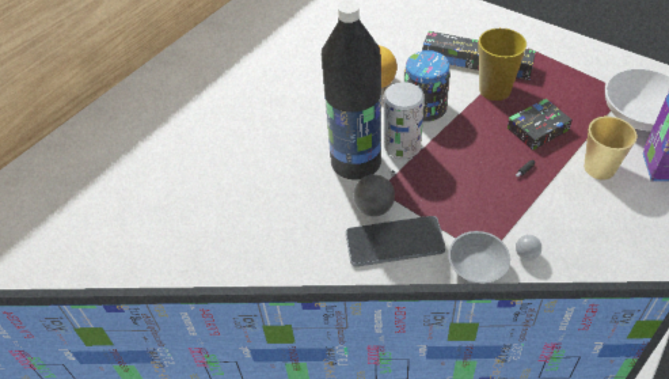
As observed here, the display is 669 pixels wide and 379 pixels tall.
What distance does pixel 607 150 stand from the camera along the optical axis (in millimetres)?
1008

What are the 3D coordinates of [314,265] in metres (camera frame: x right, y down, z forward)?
(-0.029, 0.115, 1.000)

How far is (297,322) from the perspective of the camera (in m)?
0.472

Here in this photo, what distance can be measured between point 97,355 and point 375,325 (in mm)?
215

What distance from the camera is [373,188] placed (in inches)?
39.64

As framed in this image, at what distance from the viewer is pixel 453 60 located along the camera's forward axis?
1.270 meters

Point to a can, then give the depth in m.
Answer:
(403,120), 1.052 m

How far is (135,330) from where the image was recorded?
0.486m

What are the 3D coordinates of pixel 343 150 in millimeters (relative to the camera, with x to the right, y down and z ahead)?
(16, -63, 1056)

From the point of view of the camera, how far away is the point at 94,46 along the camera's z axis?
1.215 metres

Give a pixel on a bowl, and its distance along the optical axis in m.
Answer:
(637, 95), 1.187 m

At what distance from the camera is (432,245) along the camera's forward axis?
999 millimetres

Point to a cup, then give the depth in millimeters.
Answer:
(611,136), 1069 millimeters

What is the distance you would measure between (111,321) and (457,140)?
0.790 metres

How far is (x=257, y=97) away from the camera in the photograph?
4.108 feet

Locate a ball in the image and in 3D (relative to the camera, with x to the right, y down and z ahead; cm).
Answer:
[373,194], at (6.1, 0.8, 100.5)
